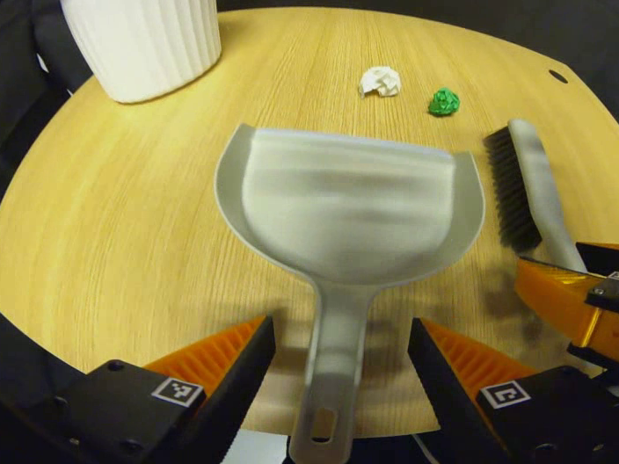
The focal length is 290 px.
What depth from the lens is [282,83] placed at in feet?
0.920

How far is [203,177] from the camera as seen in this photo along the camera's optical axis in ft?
0.751

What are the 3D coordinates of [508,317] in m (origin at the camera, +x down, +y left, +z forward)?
(0.082, -0.153, 0.171)

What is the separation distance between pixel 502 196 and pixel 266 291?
0.736 ft

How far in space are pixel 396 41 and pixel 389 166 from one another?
29.5 centimetres

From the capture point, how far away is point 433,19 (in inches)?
13.88

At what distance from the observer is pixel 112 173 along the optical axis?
0.762 ft

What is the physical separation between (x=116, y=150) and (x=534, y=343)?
17.85 inches

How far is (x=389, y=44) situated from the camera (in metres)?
0.320

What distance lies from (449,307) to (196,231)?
0.201 meters

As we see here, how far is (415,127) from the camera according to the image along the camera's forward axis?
0.252 metres

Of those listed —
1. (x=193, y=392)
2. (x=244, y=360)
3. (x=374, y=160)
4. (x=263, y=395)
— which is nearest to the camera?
(x=193, y=392)

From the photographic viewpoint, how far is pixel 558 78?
1.026 ft

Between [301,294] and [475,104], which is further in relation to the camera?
[475,104]

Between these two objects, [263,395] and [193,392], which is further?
[263,395]

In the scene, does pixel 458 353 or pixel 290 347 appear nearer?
pixel 458 353

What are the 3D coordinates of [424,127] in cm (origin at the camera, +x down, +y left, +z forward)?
(-12.0, -11.7, 25.2)

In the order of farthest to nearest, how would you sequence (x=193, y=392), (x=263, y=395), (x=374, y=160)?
(x=374, y=160), (x=263, y=395), (x=193, y=392)

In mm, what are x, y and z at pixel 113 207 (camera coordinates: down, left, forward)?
(-20, 185, 217)

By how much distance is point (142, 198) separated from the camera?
22.1cm

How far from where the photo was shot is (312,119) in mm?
256

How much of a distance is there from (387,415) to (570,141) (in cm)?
43.6

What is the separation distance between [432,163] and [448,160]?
0.018 m
